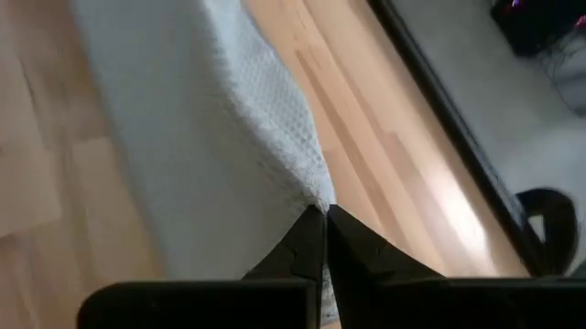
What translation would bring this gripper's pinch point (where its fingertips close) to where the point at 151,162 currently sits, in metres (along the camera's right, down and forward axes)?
(-0.116, -0.021, 0.108)

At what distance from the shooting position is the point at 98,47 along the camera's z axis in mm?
241

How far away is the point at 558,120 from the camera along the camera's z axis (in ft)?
6.384

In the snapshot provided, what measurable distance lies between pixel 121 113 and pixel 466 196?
0.344 meters

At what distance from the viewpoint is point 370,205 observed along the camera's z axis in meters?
0.275

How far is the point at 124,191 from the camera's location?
20.8cm

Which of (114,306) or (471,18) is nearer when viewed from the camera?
(114,306)

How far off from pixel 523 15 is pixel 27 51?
280.8 cm

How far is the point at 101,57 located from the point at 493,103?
208.4 centimetres

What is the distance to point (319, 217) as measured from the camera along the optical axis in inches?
3.61

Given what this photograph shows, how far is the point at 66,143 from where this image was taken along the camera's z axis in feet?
0.681

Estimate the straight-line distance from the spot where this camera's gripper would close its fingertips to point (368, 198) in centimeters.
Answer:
17.8

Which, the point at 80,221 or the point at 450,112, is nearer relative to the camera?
the point at 80,221

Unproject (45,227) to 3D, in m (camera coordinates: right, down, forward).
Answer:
(-0.156, 0.039, 0.184)

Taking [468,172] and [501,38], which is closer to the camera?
[468,172]

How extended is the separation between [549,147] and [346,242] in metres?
2.315

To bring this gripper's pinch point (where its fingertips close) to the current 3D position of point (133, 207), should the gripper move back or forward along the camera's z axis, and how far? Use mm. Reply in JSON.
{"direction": "forward", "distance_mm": 96}

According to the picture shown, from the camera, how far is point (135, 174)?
214mm

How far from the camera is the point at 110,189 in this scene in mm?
205

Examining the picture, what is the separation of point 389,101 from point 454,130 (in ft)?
0.280

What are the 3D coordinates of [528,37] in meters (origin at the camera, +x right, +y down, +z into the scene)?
(1.690, -0.927, 2.108)

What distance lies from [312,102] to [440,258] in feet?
0.638

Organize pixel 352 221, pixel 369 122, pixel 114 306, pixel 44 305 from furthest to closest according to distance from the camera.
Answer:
pixel 369 122
pixel 44 305
pixel 352 221
pixel 114 306

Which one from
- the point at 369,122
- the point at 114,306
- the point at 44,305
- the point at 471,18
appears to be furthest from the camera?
the point at 471,18

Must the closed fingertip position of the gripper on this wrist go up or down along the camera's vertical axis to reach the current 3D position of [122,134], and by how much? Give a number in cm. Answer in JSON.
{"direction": "up", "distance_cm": 4.2}

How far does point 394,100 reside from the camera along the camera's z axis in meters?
0.343

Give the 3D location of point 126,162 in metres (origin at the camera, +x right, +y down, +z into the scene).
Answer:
(-0.123, -0.002, 0.216)
